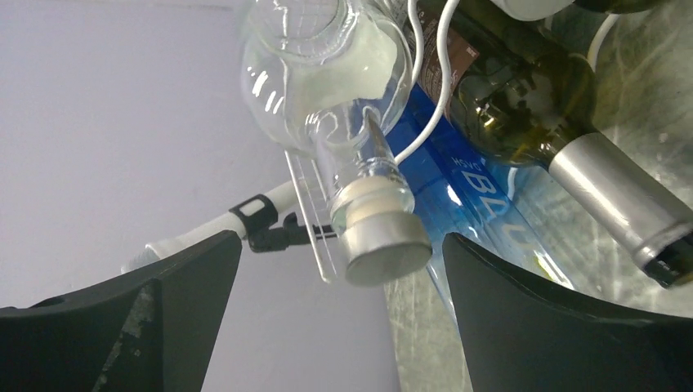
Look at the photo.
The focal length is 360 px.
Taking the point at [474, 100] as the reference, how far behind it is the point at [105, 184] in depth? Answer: ~29.1 centimeters
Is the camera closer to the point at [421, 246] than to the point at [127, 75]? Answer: yes
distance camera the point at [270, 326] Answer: ~51.9 centimeters
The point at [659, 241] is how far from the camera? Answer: ~13.6 centimeters
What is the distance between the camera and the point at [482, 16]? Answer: ~20.6 centimeters
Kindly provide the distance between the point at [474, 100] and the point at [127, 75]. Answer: ~54.2 centimeters
